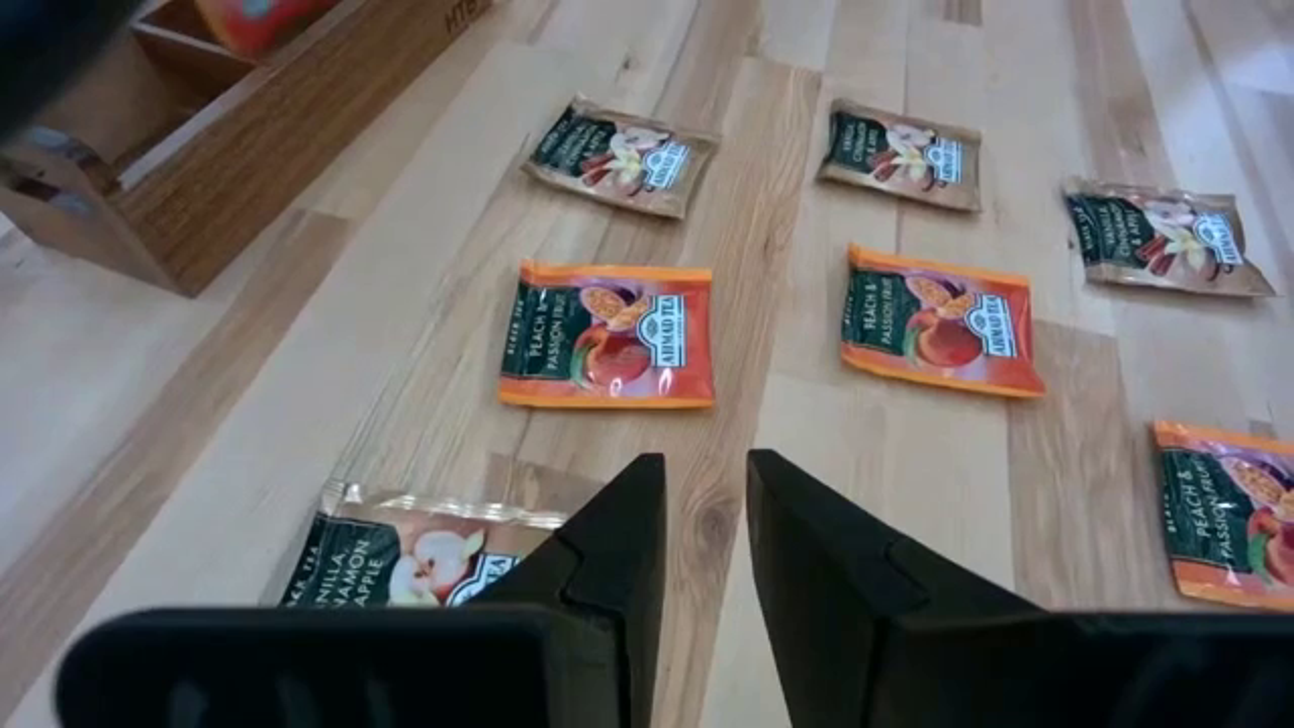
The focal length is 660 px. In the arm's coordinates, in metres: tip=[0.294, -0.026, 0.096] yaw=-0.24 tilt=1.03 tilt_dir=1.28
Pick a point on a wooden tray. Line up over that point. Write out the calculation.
Wooden tray: at (191, 134)
Going straight down, the gripper lands at: (656, 651)
Offset right in the picture ≈ -0.168 m
Offset up in the picture ≈ 0.150 m
Picture right, in the arm's axes = (cos(yaw), sin(yaw)) = (cos(-0.24), sin(-0.24)) = (0.971, -0.238)
Picture up, in the arm's axes = (-sin(yaw), cos(yaw)) = (0.238, 0.971)
Move = offset right × picture right + offset up × picture up = -0.168 × (0.971, -0.238) + 0.150 × (0.238, 0.971) = (-0.127, 0.186) m
Target = tip + move = (0.294, -0.026) + (-0.127, 0.186) = (0.167, 0.160) m
Length of the move = √((-0.127)² + 0.186²) = 0.225 m
Lined up before the move (within 0.02 m)? 0.225 ≥ 0.02, so no
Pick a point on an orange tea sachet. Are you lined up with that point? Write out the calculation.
Orange tea sachet: at (937, 330)
Going straight down, the gripper lands at: (656, 651)
Offset right in the picture ≈ 0.107 m
Offset up in the picture ≈ 0.115 m
Picture right, in the arm's axes = (cos(yaw), sin(yaw)) = (cos(-0.24), sin(-0.24)) = (0.971, -0.238)
Picture up, in the arm's axes = (-sin(yaw), cos(yaw)) = (0.238, 0.971)
Move = offset right × picture right + offset up × picture up = 0.107 × (0.971, -0.238) + 0.115 × (0.238, 0.971) = (0.131, 0.086) m
Target = tip + move = (0.294, -0.026) + (0.131, 0.086) = (0.425, 0.060) m
Length of the move = √(0.131² + 0.086²) = 0.157 m
Lined up (within 0.02 m)? 0.157 ≥ 0.02, so no
